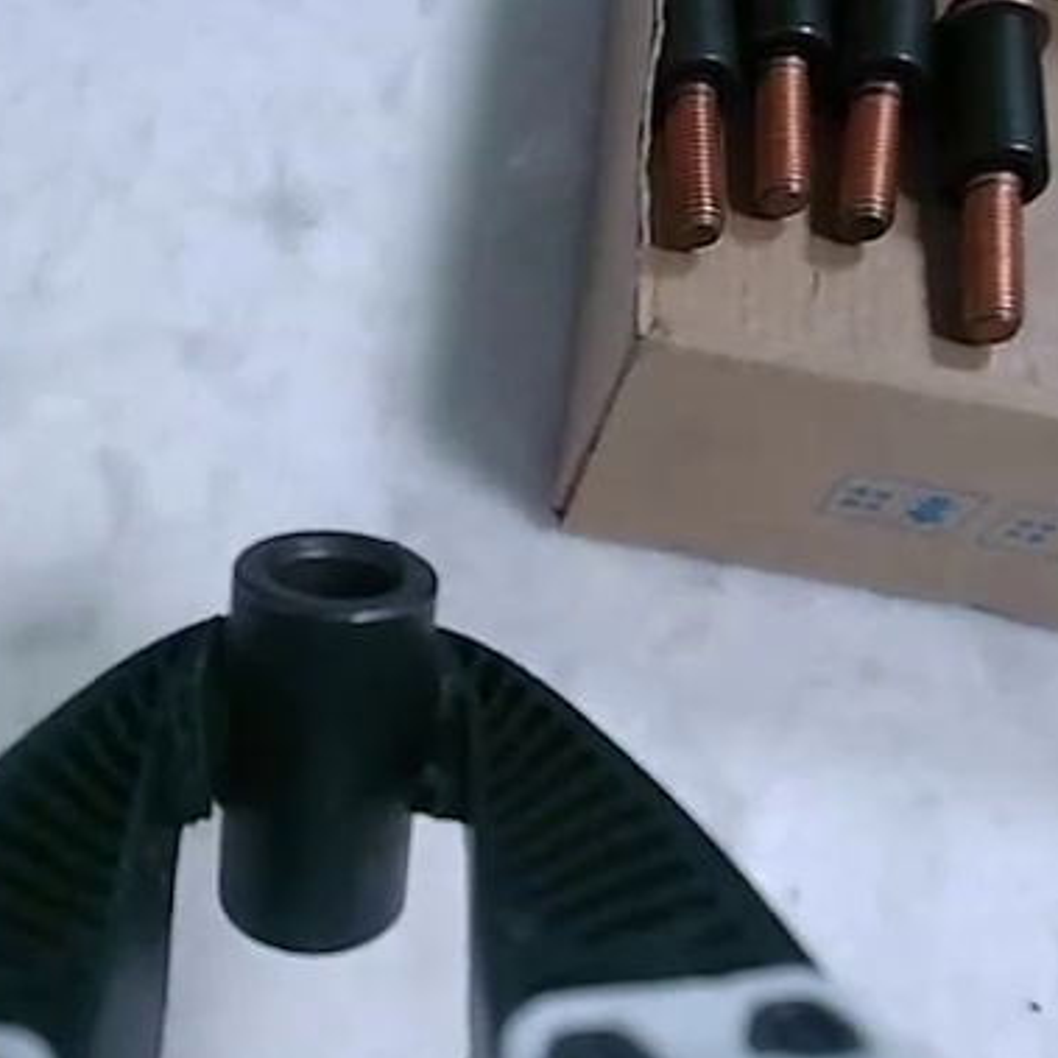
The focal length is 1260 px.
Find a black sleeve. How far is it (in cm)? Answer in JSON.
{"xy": [330, 637], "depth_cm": 11.3}
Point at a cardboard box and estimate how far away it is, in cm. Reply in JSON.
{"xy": [810, 467], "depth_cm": 16.3}
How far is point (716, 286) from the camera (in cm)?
21.2
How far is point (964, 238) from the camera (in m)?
0.21
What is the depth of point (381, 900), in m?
0.12
